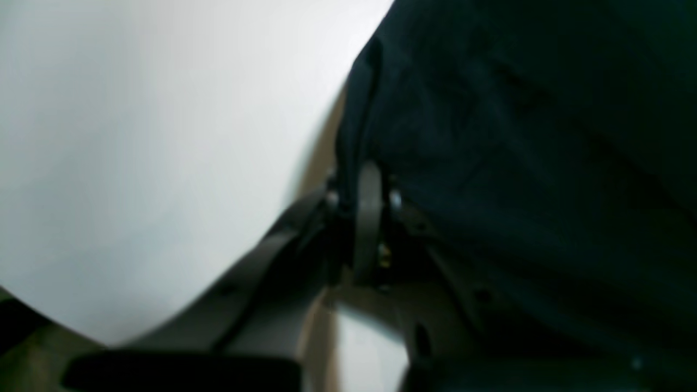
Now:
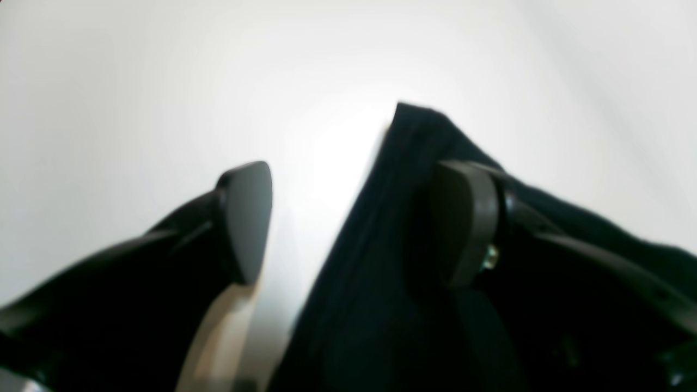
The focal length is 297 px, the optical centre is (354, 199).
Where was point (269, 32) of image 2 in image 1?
out of view
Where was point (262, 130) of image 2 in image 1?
out of view
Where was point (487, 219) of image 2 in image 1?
moved
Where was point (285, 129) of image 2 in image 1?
out of view
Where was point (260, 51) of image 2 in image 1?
out of view
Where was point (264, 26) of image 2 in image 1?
out of view
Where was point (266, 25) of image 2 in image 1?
out of view
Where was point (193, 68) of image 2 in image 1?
out of view
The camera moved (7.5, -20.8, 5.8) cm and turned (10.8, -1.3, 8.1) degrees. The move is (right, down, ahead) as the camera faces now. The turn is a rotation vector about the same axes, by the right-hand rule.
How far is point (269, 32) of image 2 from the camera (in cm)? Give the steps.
Same point in image 1: out of view, so can't triangulate
Estimated depth: about 15.9 cm
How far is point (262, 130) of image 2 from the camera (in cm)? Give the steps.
Same point in image 1: out of view, so can't triangulate
Estimated depth: about 14.9 cm
